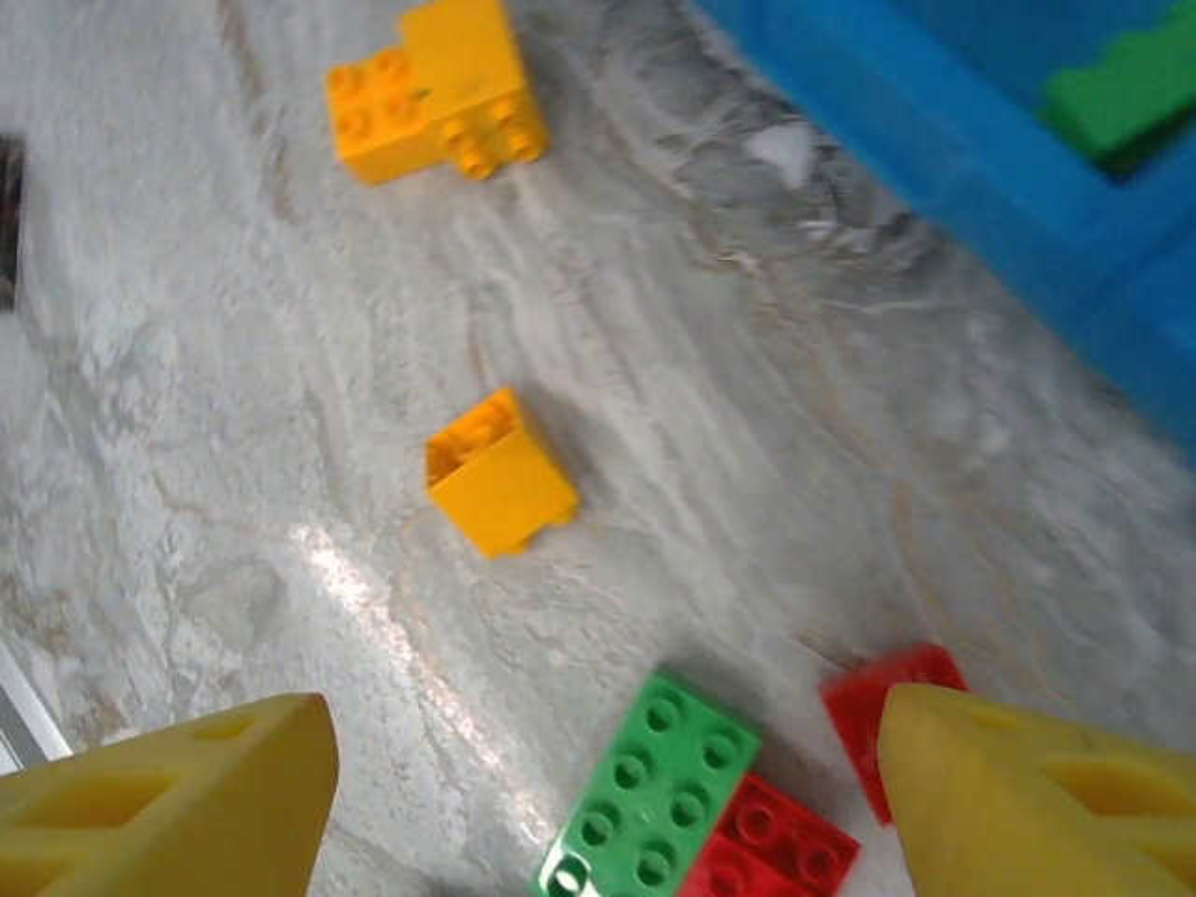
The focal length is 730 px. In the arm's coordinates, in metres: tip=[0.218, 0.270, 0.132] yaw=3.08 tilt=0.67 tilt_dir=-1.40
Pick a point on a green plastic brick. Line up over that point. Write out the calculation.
Green plastic brick: at (662, 785)
Spot straight below the gripper: (681, 660)
Error right in the image ≈ -0.004 m
Error up in the image ≈ -0.029 m
Image right, in the arm's axes = (cos(yaw), sin(yaw)) = (cos(3.08), sin(3.08)) = (-0.998, 0.062)
Image up, in the arm's axes = (-sin(yaw), cos(yaw)) = (-0.062, -0.998)
Move = error right · image right + error up · image up = -0.004 · (-0.998, 0.062) + (-0.029) · (-0.062, -0.998) = (0.006, 0.029) m
Goal = tip + move = (0.218, 0.270) + (0.006, 0.029) = (0.224, 0.299) m
Distance to move = √(0.006² + 0.029²) = 0.030 m
Lined up to begin with (within 0.02 m)? 0.030 ≥ 0.02, so no
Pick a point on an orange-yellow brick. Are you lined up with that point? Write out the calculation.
Orange-yellow brick: at (384, 141)
Spot straight below the gripper: (681, 660)
Error right in the image ≈ -0.083 m
Error up in the image ≈ 0.156 m
Image right, in the arm's axes = (cos(yaw), sin(yaw)) = (cos(3.08), sin(3.08)) = (-0.998, 0.062)
Image up, in the arm's axes = (-sin(yaw), cos(yaw)) = (-0.062, -0.998)
Move = error right · image right + error up · image up = -0.083 · (-0.998, 0.062) + 0.156 · (-0.062, -0.998) = (0.073, -0.161) m
Goal = tip + move = (0.218, 0.270) + (0.073, -0.161) = (0.291, 0.109) m
Distance to move = √(0.073² + (-0.161)²) = 0.177 m
Lined up (within 0.02 m)? 0.177 ≥ 0.02, so no
